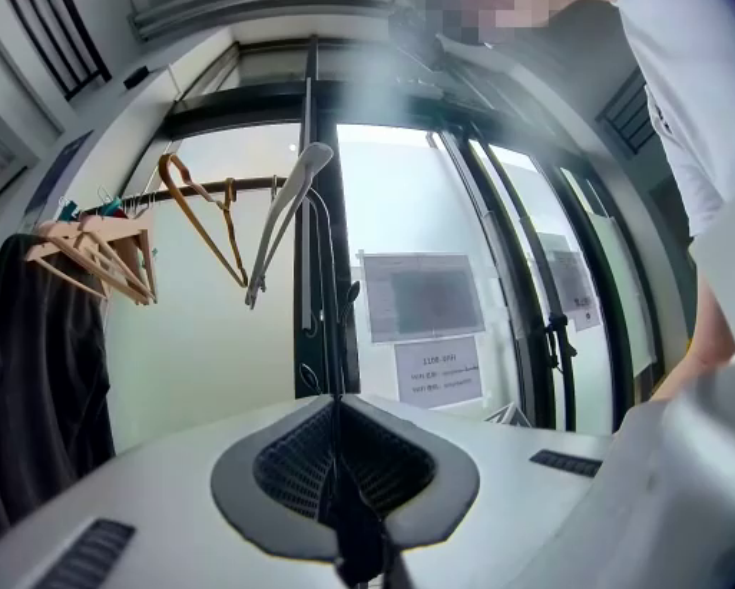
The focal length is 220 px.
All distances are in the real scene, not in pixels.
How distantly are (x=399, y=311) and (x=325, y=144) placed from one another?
0.841 m

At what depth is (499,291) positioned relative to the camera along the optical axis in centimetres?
80.4

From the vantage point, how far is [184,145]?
0.867m

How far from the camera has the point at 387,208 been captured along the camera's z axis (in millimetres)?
829

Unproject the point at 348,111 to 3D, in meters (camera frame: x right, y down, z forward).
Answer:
(-0.071, -1.046, 1.006)

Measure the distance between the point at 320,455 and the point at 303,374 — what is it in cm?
24.3

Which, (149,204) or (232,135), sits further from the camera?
(232,135)

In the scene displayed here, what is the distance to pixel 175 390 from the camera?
49.1 centimetres

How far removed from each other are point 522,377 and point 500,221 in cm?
66.7

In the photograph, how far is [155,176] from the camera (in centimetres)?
75.2

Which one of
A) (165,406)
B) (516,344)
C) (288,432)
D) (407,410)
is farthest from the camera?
(516,344)

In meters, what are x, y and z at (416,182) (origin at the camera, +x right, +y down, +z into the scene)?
(0.229, -0.497, 0.907)

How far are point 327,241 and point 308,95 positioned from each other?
112.4 cm

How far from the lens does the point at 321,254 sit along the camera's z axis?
1.218 feet

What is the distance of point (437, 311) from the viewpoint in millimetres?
724

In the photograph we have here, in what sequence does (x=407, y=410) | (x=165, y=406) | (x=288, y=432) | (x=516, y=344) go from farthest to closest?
(x=516, y=344), (x=165, y=406), (x=407, y=410), (x=288, y=432)

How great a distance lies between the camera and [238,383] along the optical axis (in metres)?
0.544

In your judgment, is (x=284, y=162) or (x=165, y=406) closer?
(x=165, y=406)

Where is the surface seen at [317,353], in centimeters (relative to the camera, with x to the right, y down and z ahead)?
(-12.8, 15.4, 53.9)

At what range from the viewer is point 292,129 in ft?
3.216

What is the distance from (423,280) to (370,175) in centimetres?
51.5

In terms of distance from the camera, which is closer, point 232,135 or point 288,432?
point 288,432

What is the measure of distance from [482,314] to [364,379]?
1.561 feet
